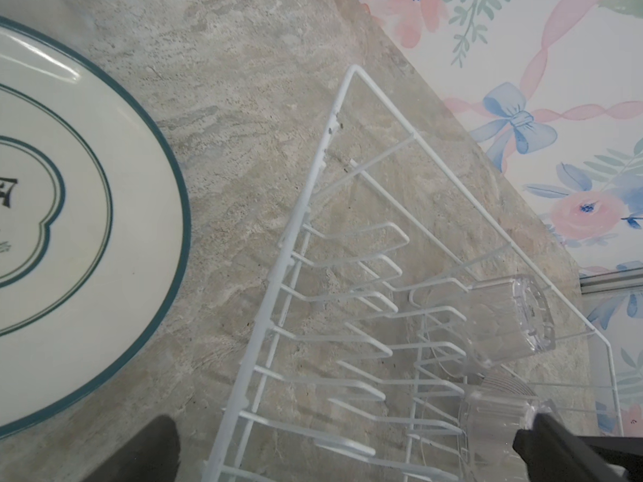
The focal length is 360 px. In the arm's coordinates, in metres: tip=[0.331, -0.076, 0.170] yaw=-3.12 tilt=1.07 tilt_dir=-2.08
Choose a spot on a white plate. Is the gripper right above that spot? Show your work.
White plate: pixel (20, 209)
Going straight down, the gripper lands at: (157, 412)
Gap right in the image ~ -0.082 m
Gap up in the image ~ 0.088 m
Image right, in the arm's axes = (cos(yaw), sin(yaw)) = (cos(-3.12), sin(-3.12)) = (-1.000, -0.022)
Image up, in the arm's axes = (-sin(yaw), cos(yaw)) = (0.022, -1.000)
Move = gap right * image right + gap up * image up = -0.082 * (-1.000, -0.022) + 0.088 * (0.022, -1.000) = (0.084, -0.086) m
Goal = tip + move = (0.331, -0.076) + (0.084, -0.086) = (0.415, -0.162) m
Distance to move = sqrt(0.084**2 + (-0.086)**2) = 0.120 m
Lined up (within 0.02 m)? 0.120 >= 0.02, so no
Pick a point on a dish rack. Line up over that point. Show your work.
Dish rack: pixel (374, 244)
Going straight down, the gripper lands at: (157, 412)
Gap right in the image ~ 0.176 m
Gap up in the image ~ 0.135 m
Image right, in the arm's axes = (cos(yaw), sin(yaw)) = (cos(-3.12), sin(-3.12)) = (-1.000, -0.022)
Image up, in the arm's axes = (-sin(yaw), cos(yaw)) = (0.022, -1.000)
Move = gap right * image right + gap up * image up = 0.176 * (-1.000, -0.022) + 0.135 * (0.022, -1.000) = (-0.173, -0.139) m
Goal = tip + move = (0.331, -0.076) + (-0.173, -0.139) = (0.158, -0.215) m
Distance to move = sqrt((-0.173)**2 + (-0.139)**2) = 0.222 m
Lined up to begin with (within 0.02 m)? 0.222 >= 0.02, so no
